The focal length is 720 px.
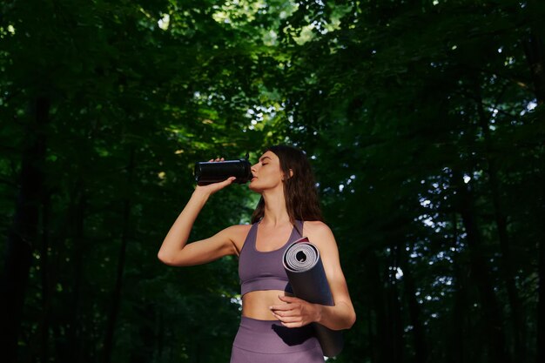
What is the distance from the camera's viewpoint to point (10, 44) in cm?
856

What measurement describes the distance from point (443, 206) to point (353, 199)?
3706mm

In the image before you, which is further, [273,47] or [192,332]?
[192,332]

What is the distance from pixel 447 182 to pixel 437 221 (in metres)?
1.16

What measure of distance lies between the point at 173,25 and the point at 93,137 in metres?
5.05

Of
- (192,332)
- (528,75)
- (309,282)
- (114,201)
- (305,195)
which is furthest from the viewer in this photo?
(192,332)

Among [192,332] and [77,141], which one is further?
[192,332]

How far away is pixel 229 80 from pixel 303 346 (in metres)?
10.7

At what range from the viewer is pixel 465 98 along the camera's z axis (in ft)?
40.0

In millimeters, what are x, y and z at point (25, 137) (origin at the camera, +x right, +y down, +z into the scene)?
(-3687, -650, 10719)

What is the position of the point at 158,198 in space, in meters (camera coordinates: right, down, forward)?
(-2.15, 0.31, 13.58)

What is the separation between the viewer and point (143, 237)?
14.9 m

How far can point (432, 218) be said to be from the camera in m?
15.6

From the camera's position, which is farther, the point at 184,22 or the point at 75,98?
the point at 184,22

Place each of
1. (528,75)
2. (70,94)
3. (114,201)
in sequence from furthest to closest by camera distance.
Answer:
(114,201) > (528,75) > (70,94)

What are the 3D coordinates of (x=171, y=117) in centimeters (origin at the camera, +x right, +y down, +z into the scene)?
(-182, -114, 1289)

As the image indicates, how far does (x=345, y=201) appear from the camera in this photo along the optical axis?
13.2 metres

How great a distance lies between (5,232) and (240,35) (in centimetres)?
635

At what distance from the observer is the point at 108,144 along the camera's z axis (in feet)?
40.3

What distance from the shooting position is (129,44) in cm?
1138

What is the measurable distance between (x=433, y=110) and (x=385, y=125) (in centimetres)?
187

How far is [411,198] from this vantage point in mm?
14469

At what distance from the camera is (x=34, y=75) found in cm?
989
